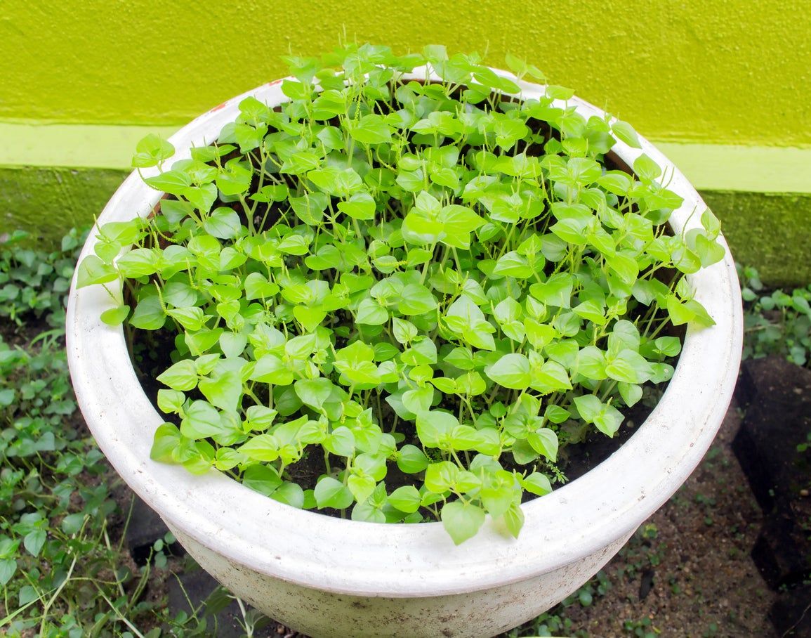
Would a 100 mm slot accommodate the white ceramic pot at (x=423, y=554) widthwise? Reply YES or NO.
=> NO
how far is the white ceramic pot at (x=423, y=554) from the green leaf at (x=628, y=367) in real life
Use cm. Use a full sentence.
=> Measured in 3D, the distance from the green leaf at (x=628, y=367) to the white ceramic pot at (x=423, y=554) is 16.8 cm.
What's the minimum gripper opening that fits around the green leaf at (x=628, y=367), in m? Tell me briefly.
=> In reality, the green leaf at (x=628, y=367) is 0.027 m wide.
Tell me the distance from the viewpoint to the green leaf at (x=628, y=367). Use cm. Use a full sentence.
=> The z-distance from the camera to the green leaf at (x=628, y=367) is 68.7 cm.
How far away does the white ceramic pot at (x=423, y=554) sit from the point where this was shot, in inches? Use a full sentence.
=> The white ceramic pot at (x=423, y=554) is at a depth of 24.6 in.
